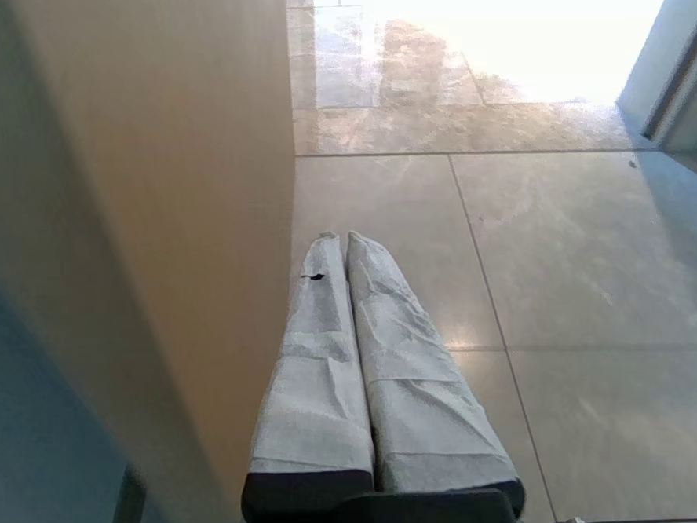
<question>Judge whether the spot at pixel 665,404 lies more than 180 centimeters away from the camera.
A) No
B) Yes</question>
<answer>A</answer>
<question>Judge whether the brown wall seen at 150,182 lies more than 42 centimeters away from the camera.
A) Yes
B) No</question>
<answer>B</answer>
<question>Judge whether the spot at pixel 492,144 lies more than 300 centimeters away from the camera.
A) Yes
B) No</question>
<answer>B</answer>
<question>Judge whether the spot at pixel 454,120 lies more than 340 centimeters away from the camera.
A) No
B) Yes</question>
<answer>A</answer>
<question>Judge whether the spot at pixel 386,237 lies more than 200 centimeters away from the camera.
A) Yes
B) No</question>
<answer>B</answer>
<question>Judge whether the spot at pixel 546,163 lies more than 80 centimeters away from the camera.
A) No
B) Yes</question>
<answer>B</answer>
